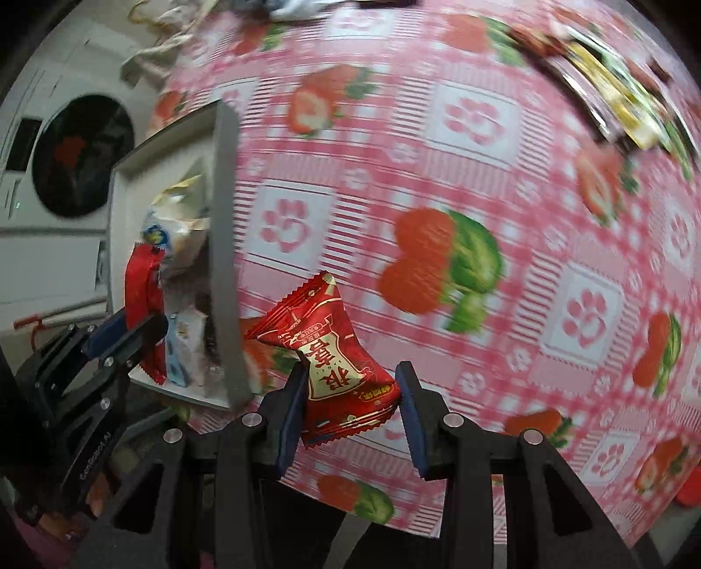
What distance is the spot at pixel (316,235) from the camera at?
Answer: 204mm
What distance is the spot at pixel (431,498) from the camera at?
Answer: 191mm
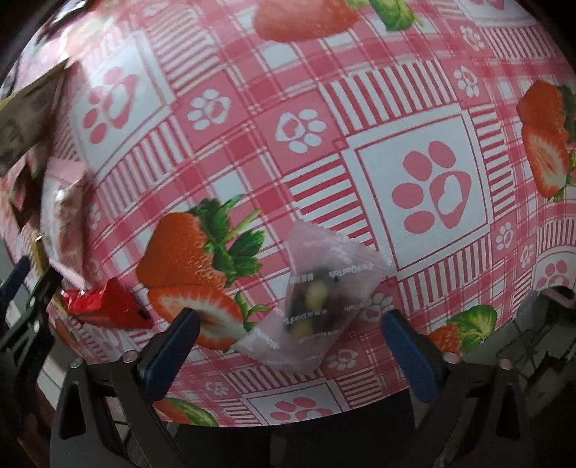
What distance is the spot at pixel (104,192) from the camera at?
Answer: 99mm
What distance is the spot at pixel (158,71) from the camera at?
Answer: 77mm
